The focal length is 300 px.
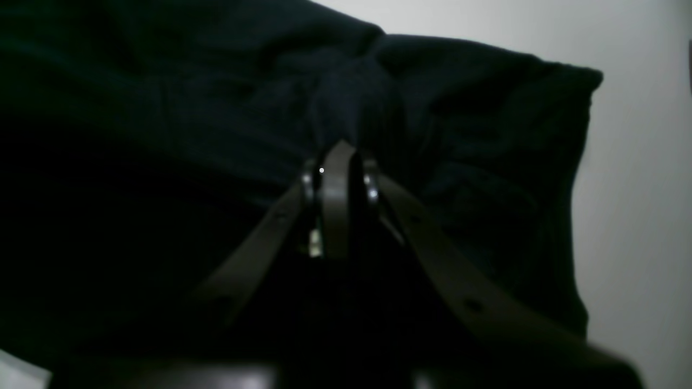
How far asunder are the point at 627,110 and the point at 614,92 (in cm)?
1.8

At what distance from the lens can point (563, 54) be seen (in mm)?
231

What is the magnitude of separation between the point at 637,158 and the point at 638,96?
55 mm

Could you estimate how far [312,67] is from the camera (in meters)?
0.17

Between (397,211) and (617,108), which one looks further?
(617,108)

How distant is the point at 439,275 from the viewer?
0.208 ft

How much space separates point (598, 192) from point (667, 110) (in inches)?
4.65

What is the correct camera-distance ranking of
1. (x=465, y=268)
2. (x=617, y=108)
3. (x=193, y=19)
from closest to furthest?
(x=465, y=268)
(x=193, y=19)
(x=617, y=108)

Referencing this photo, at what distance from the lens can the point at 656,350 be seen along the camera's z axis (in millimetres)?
218

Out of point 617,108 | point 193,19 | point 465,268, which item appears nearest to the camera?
point 465,268

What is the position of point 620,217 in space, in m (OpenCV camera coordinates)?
(0.211, 0.017, 0.225)

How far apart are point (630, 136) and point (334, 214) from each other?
27.9cm

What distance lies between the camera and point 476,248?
0.570ft

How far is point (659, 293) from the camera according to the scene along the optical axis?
8.89 inches

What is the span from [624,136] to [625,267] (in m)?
0.10

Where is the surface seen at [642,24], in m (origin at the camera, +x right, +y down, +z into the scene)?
(0.266, -0.154, 0.261)

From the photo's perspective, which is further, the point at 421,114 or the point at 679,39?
the point at 679,39

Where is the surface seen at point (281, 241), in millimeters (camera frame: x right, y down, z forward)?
(-16, 12, 74)

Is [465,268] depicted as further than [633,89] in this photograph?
No

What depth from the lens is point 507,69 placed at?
0.651ft

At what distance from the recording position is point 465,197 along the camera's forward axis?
174mm

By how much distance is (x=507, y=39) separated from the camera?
215 mm

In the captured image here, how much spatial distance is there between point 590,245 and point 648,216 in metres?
0.07
